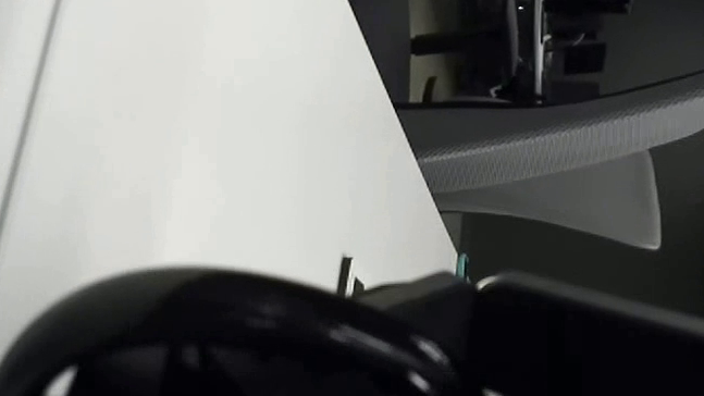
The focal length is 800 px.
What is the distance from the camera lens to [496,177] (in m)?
0.97

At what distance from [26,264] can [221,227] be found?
112 millimetres

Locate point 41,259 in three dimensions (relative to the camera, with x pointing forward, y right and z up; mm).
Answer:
(189, -75, -15)

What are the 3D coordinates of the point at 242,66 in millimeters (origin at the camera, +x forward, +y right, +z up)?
(299, -42, 50)

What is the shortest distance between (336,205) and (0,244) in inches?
10.89

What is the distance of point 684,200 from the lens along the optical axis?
5127 mm

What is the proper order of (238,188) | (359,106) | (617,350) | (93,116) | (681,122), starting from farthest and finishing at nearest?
1. (681,122)
2. (359,106)
3. (238,188)
4. (93,116)
5. (617,350)

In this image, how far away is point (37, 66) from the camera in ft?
0.60

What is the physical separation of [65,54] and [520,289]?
0.409ft

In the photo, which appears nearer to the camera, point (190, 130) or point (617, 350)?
point (617, 350)

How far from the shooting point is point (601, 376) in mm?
105

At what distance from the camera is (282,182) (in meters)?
0.35

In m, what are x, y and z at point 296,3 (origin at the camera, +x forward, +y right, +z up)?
(0.353, -0.025, 0.087)

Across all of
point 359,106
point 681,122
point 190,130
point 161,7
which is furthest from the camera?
point 681,122

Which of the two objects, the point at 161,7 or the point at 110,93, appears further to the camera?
the point at 161,7

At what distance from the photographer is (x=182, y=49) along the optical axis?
0.25 metres

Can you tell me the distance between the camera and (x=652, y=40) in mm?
4982

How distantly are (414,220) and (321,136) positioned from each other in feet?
0.95

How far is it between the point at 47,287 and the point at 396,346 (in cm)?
11.9

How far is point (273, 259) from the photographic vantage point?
0.35 metres

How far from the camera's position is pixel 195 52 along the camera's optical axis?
26.2 centimetres

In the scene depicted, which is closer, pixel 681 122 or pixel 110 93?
pixel 110 93
